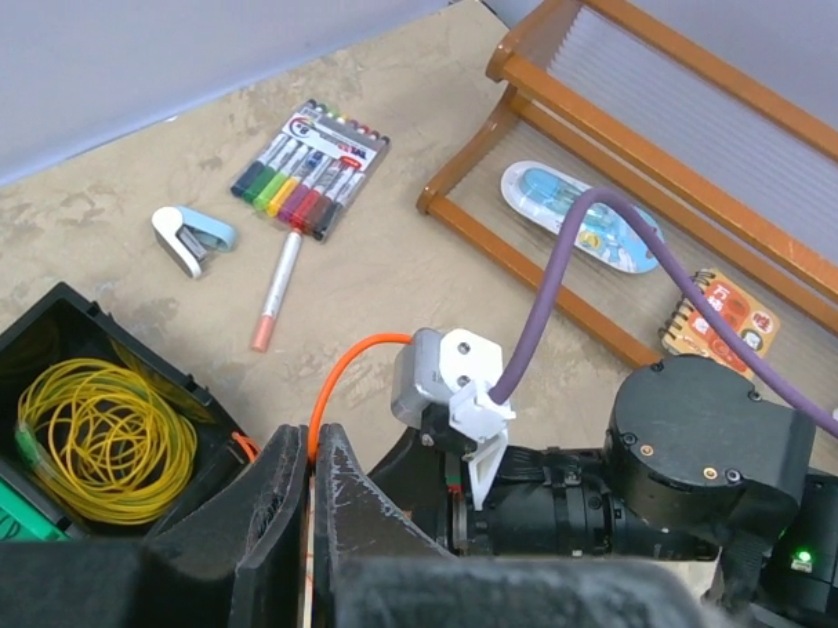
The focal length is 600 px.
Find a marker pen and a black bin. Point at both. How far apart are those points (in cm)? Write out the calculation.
Marker pen: pixel (240, 187), depth ≈ 54.9 cm
Black bin: pixel (66, 330), depth ≈ 44.6 cm
Difference across the image ≈ 17.5 cm
Depth difference = 54.9 - 44.6 = 10.3 cm
Straight-line distance = √(difference across the image² + depth difference²) = √(17.5² + 10.3²) = 20.3 cm
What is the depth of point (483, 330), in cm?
53.1
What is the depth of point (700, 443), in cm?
21.6
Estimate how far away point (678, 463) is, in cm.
21.4
